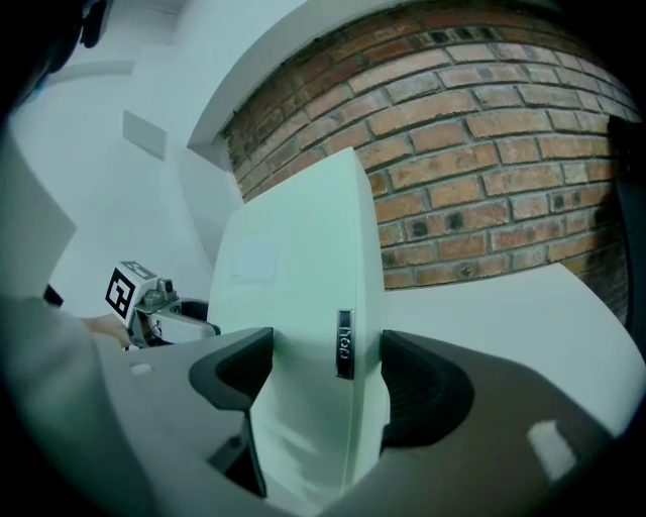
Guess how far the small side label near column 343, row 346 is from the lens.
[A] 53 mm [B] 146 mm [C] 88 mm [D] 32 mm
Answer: C
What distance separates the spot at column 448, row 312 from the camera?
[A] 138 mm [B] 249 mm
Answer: B
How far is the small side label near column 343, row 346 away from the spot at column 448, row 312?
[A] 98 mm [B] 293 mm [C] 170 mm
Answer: B
